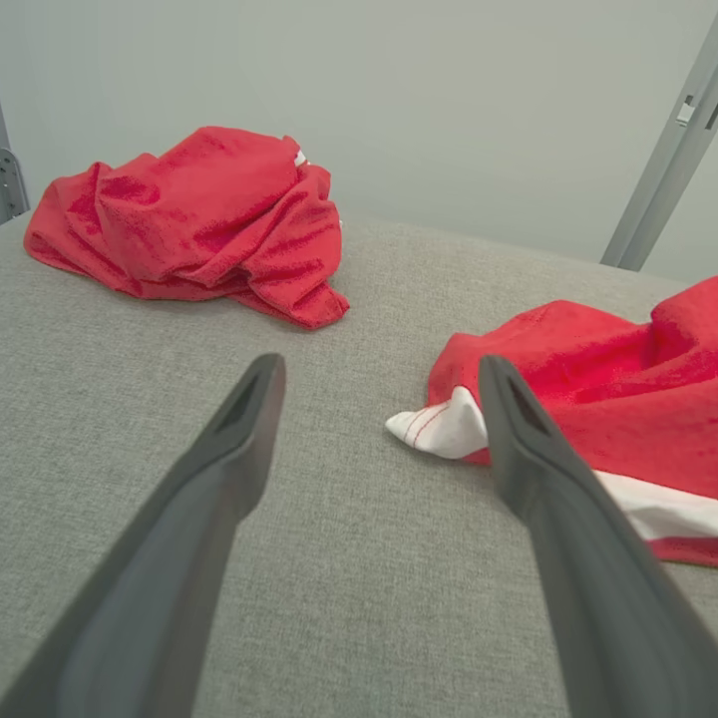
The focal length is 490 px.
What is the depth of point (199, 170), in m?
0.285
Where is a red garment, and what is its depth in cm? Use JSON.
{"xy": [194, 225], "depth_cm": 26.0}
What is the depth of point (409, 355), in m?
0.278
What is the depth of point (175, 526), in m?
0.067
